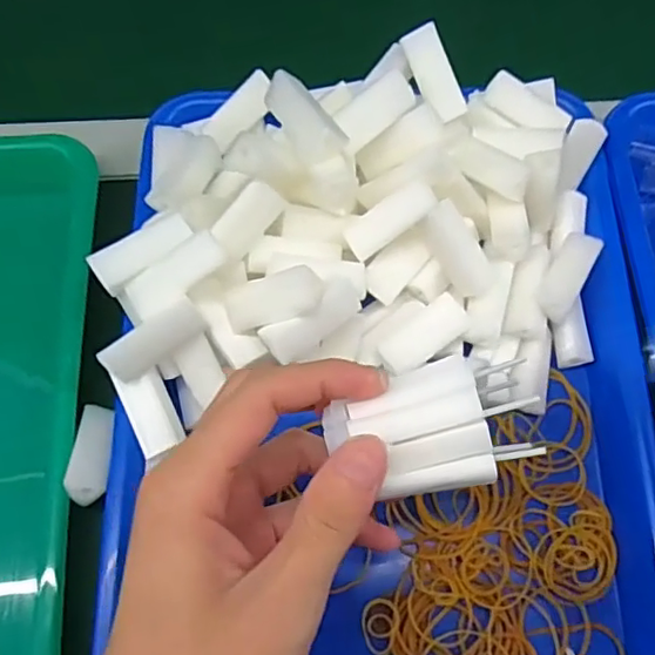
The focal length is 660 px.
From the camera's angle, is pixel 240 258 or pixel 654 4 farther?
pixel 654 4

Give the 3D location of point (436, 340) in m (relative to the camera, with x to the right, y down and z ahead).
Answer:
(0.052, 0.007, 0.314)

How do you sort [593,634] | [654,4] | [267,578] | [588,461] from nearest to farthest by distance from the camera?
1. [267,578]
2. [593,634]
3. [588,461]
4. [654,4]

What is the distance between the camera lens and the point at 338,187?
0.310m

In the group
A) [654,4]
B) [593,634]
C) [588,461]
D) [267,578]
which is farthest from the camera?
[654,4]

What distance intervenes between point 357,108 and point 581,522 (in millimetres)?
225

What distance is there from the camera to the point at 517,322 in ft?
1.046

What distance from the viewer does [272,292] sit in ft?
0.942

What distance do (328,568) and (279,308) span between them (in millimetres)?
121

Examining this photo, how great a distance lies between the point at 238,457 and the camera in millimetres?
209

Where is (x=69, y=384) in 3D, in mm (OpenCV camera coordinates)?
(-120, 27, 314)

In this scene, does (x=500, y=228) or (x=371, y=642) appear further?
(x=500, y=228)

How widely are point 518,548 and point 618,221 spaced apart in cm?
17.5

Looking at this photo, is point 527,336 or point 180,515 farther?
point 527,336

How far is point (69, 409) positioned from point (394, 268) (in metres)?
0.167

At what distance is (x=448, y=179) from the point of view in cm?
31.5

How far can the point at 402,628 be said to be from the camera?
28.1 cm

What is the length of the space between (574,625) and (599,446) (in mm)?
85

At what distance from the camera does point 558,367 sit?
0.329 m

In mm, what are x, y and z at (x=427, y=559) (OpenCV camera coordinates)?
(45, 105, 290)

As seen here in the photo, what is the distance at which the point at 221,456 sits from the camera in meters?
0.207

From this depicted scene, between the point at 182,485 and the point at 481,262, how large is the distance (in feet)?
0.606

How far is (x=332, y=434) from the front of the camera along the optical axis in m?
0.220
